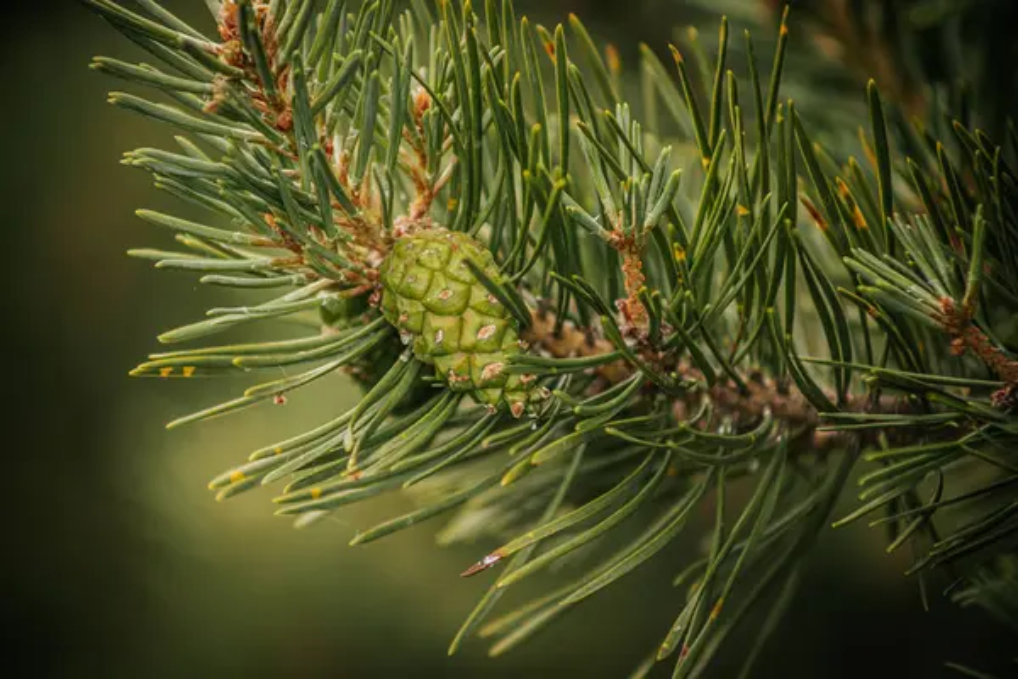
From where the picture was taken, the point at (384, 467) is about 8.1 inches away.
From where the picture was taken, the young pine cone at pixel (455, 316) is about 7.9 inches away.
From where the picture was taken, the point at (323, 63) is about 7.9 inches away.
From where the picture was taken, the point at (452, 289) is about 7.8 inches away.
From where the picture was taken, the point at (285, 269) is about 8.3 inches away.
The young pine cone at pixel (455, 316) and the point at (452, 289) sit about 0.2 inches from each other.
